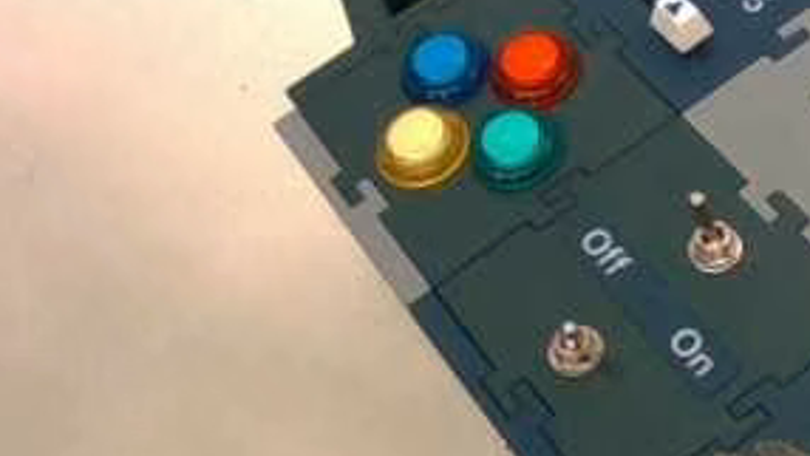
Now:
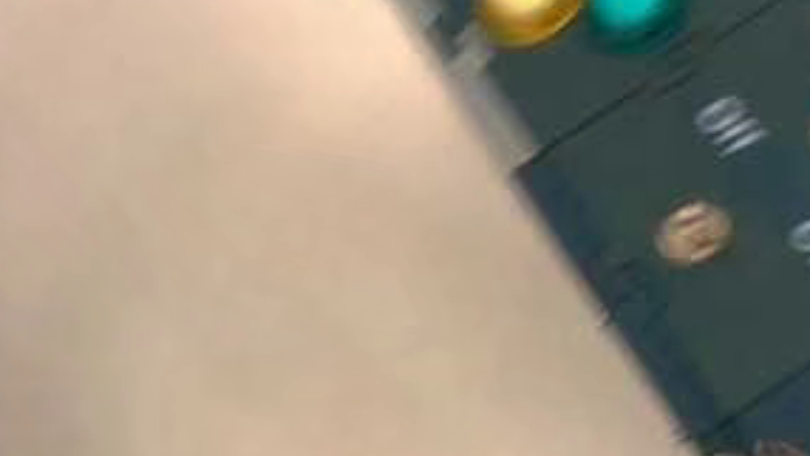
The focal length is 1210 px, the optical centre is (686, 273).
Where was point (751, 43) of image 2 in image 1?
[623, 176]
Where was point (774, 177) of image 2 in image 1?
[649, 293]
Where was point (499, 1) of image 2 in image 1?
[394, 152]
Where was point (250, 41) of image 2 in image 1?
[168, 207]
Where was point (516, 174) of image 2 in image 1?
[415, 307]
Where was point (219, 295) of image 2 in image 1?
[140, 448]
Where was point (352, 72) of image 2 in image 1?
[265, 230]
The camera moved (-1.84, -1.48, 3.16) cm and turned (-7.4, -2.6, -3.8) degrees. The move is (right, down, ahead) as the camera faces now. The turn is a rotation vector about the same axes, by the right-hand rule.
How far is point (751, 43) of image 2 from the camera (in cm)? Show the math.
In image 1: (623, 176)
Lens distortion: small
Without the rotation = (623, 176) rotated by (7.4, 2.6, 3.8) degrees = (689, 14)
Parallax in x = 689 - 751 = -62 px
Pixels from centre = 689 - 686 = 3 px
Depth = (focal length * move right - pixels from centre * move ahead) / parallax = (1210 * (-1.84) - 3 * 3.16) / (-62) = (-2226.4 - 9.48) / (-62) = -2235.88 / (-62) = 36.1 cm
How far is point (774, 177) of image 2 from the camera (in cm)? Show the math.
In image 1: (649, 293)
Lens distortion: small
Without the rotation = (649, 293) rotated by (7.4, 2.6, 3.8) degrees = (708, 136)
Parallax in x = 708 - 774 = -66 px
Pixels from centre = 708 - 686 = 22 px
Depth = (focal length * move right - pixels from centre * move ahead) / parallax = (1210 * (-1.84) - 22 * 3.16) / (-66) = (-2226.4 - 69.52) / (-66) = -2295.92 / (-66) = 34.8 cm
